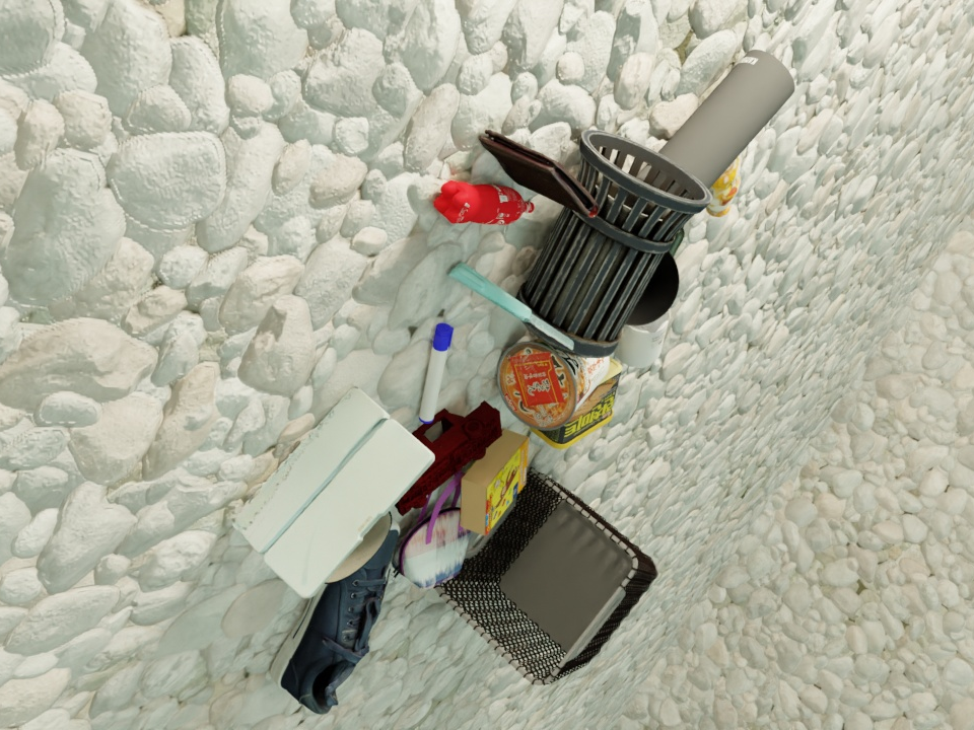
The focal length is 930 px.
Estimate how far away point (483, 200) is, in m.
0.959
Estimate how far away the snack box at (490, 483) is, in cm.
131.3
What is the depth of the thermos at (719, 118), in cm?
121.7
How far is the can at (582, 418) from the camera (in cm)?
138.1
